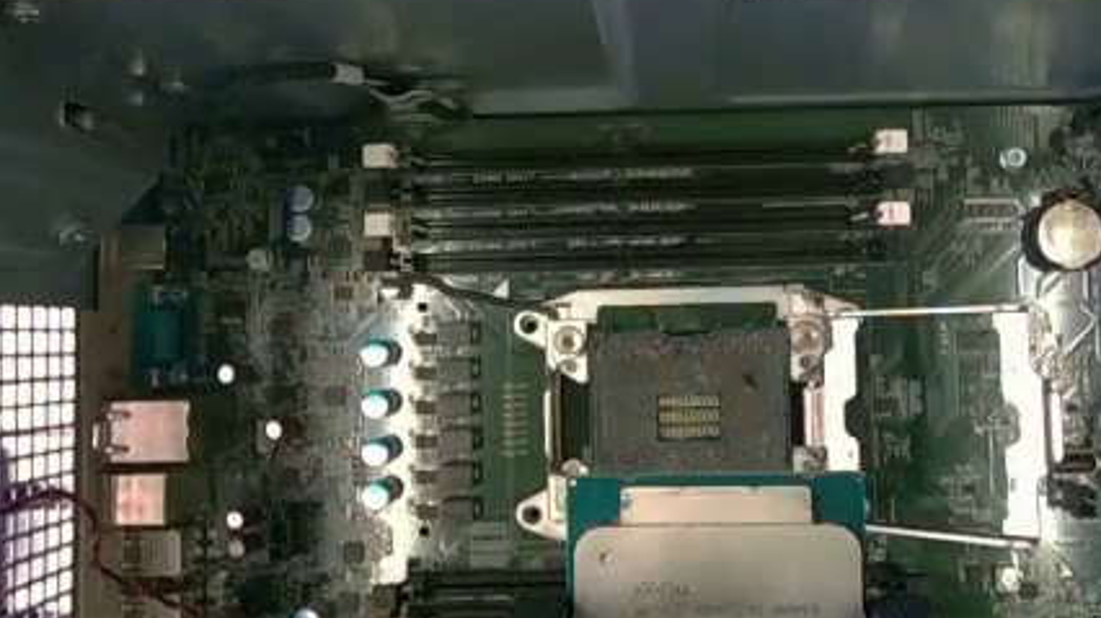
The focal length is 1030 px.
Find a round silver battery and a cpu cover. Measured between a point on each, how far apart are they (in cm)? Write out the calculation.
Round silver battery: pixel (1071, 231), depth: about 30.0 cm
Cpu cover: pixel (1035, 383), depth: about 30.3 cm
Gap across the image: about 4.6 cm
Depth gap = 30.3 - 30.0 = 0.3 cm
Distance = sqrt(gap across the image^2 + depth gap^2) = sqrt(4.6^2 + 0.3^2) = 4.6 cm
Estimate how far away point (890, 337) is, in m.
0.304
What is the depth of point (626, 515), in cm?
15.5
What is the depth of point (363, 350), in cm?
30.0
